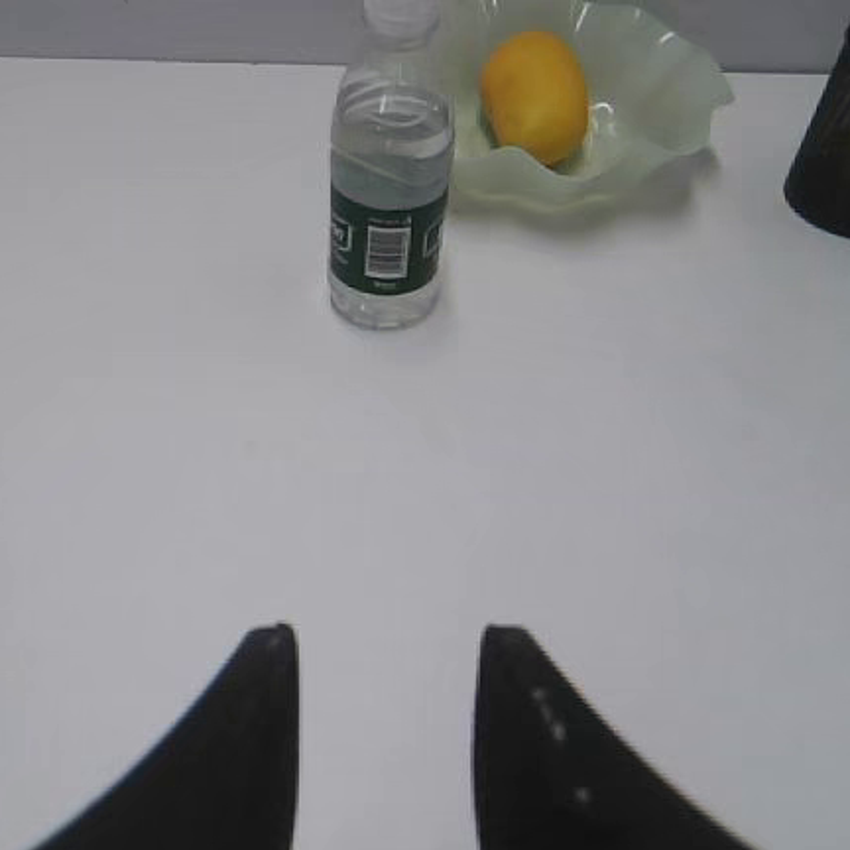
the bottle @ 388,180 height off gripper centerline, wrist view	2.2 centimetres up
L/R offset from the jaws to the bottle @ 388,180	0.7 centimetres right
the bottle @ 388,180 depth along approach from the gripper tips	35.6 centimetres
